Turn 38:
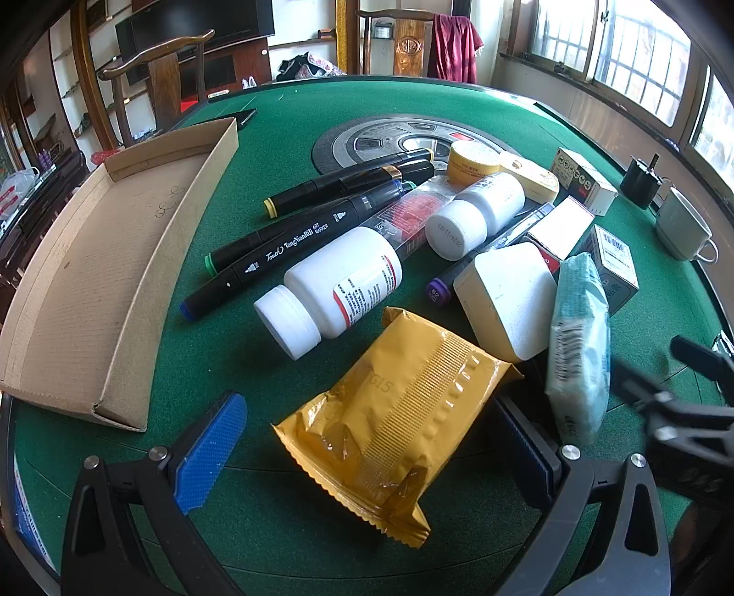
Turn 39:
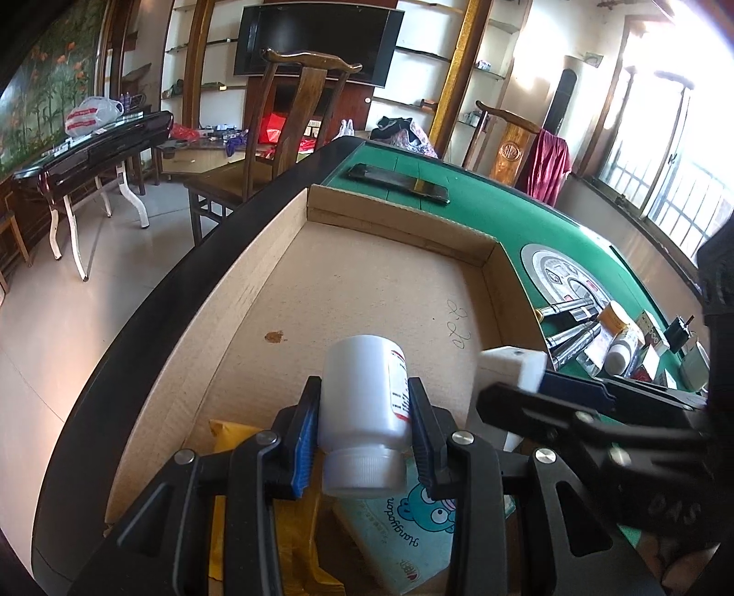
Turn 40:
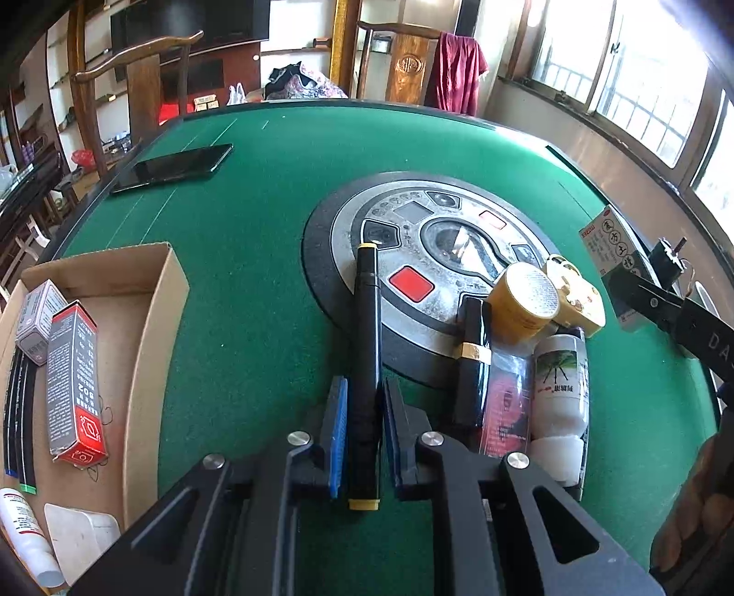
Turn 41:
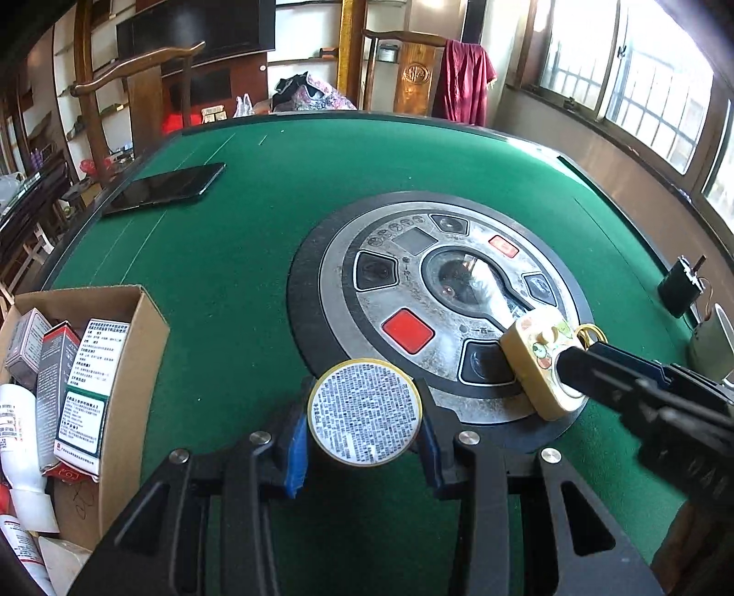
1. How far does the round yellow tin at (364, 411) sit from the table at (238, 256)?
About 14.4 cm.
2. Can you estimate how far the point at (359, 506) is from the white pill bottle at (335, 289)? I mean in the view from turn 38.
About 7.7 cm.
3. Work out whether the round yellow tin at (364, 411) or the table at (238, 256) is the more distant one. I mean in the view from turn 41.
The table.
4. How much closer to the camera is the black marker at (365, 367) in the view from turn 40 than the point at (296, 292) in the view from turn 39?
7.5 cm.
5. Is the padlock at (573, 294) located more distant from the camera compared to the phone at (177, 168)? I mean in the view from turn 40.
No.
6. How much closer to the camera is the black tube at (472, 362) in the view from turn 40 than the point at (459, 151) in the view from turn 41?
21.1 cm.
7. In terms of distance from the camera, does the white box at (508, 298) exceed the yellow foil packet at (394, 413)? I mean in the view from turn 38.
Yes.
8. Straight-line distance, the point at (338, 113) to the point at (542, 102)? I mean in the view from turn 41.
About 152.7 cm.
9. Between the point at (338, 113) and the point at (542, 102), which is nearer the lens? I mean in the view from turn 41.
The point at (338, 113).
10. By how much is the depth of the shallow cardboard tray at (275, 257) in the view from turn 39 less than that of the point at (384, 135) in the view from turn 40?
11.8 cm.
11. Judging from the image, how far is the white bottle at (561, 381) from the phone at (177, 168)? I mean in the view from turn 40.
About 38.2 cm.
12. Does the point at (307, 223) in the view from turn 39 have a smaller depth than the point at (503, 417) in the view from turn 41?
No.
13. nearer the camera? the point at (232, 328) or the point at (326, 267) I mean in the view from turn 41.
The point at (232, 328).
